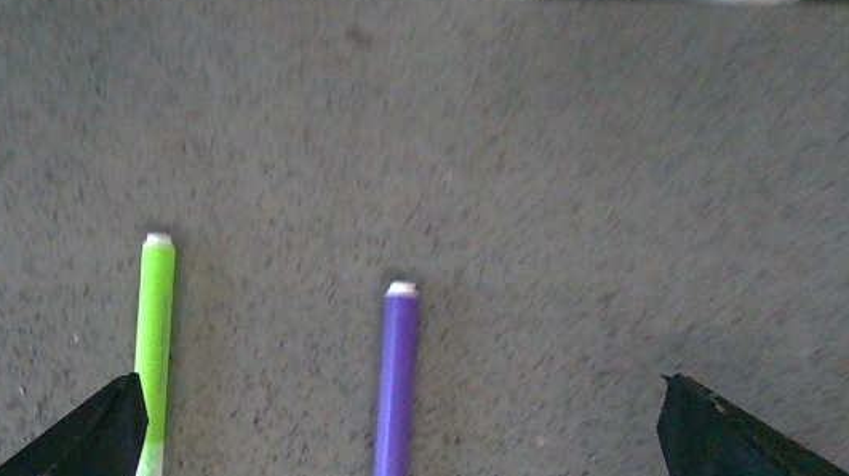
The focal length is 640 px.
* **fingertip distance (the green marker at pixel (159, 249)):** 8.5 inches
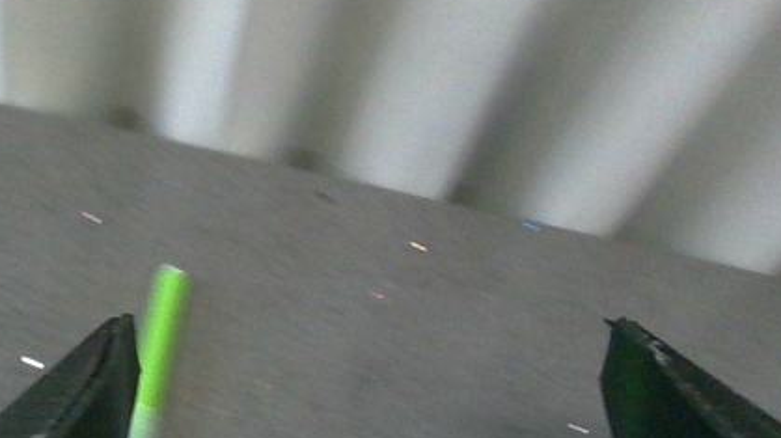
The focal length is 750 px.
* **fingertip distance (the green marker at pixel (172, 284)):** 15.0 inches
